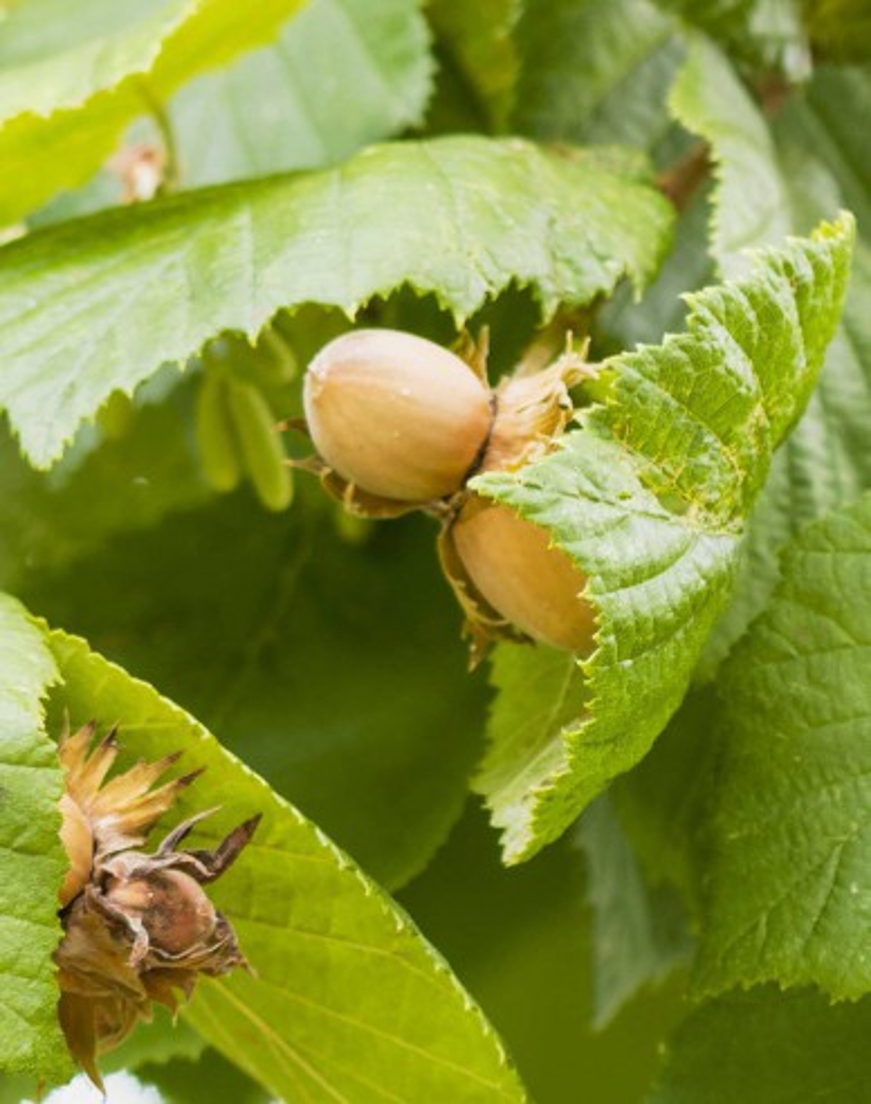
the brown nut shell near column 396, row 414_width: 1.6 cm
direct distance the hazelnut husk near column 131, row 900–the brown nut shell near column 396, row 414: 5.5 cm
longest extent of the pair of hazelnut: 3.9 cm
the brown nut shell near column 396, row 414 z distance from camera: 28.1 cm
the hazelnut husk near column 131, row 900 span: 3.2 cm
